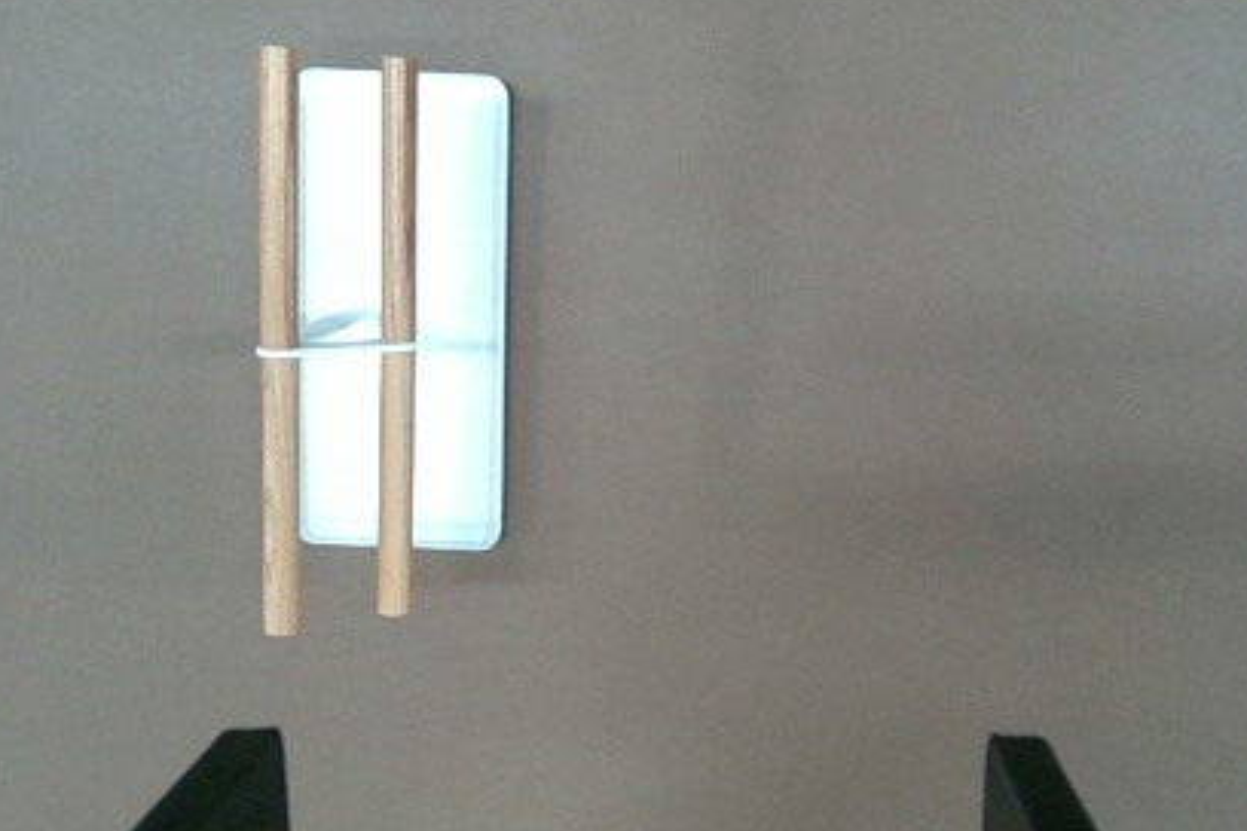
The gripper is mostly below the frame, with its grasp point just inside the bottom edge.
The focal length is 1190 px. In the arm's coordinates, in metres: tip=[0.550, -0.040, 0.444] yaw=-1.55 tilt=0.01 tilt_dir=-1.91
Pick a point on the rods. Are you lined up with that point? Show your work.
Rods: pixel (279, 334)
Going straight down, the gripper lands at: (681, 399)
Error right in the picture ≈ -0.159 m
Error up in the picture ≈ 0.045 m
Picture right, in the arm's axes = (cos(yaw), sin(yaw)) = (cos(-1.55), sin(-1.55)) = (0.021, -1.000)
Picture up, in the arm's axes = (-sin(yaw), cos(yaw)) = (1.000, 0.021)
Move = error right × picture right + error up × picture up = -0.159 × (0.021, -1.000) + 0.045 × (1.000, 0.021) = (0.042, 0.160) m
New position = tip + move = (0.550, -0.040) + (0.042, 0.160) = (0.592, 0.120) m
Distance to move = √(0.042² + 0.160²) = 0.165 m
Lined up (within 0.02 m)? 0.165 ≥ 0.02, so no
